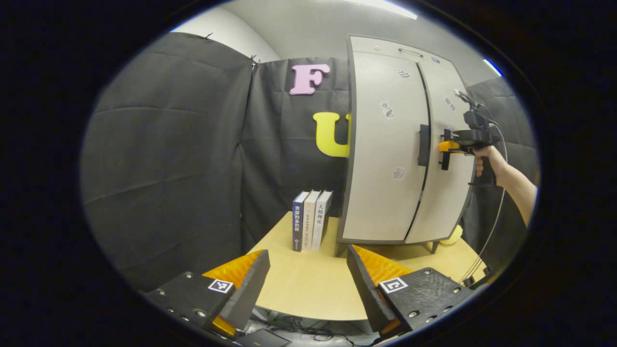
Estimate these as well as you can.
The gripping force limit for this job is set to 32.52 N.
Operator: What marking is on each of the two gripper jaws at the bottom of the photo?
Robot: Each jaw has a square black and white marker on it.
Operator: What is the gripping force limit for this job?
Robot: 32.52 N
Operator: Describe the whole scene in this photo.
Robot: A pale two-door cabinet stands on a light wooden table, with three upright books beside it and dark cloth hung behind. A pink letter F and a yellow letter-like shape are on the cloth. A hand at the right holds a black and orange gripper device near the cabinet door, and another pair of gripper jaws shows at the bottom.
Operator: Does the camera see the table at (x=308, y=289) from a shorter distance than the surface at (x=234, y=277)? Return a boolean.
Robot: false
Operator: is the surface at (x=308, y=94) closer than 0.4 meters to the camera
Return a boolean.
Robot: false
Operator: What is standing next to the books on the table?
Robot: The pale two-door cabinet is standing next to the books.
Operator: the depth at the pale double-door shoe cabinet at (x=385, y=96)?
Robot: 0.398 meters
